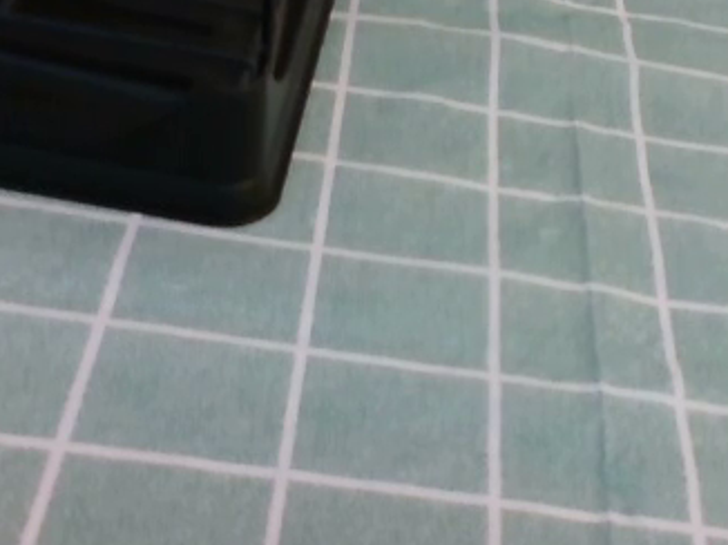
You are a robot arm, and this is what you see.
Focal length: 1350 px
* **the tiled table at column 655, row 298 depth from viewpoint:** 37.4 cm.
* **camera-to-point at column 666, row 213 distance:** 40.5 cm.
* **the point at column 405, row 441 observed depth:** 32.0 cm.
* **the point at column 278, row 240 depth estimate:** 36.6 cm.
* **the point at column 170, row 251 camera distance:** 35.6 cm.
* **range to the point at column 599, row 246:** 38.7 cm.
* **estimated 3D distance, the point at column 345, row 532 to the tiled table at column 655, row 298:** 12.5 cm.
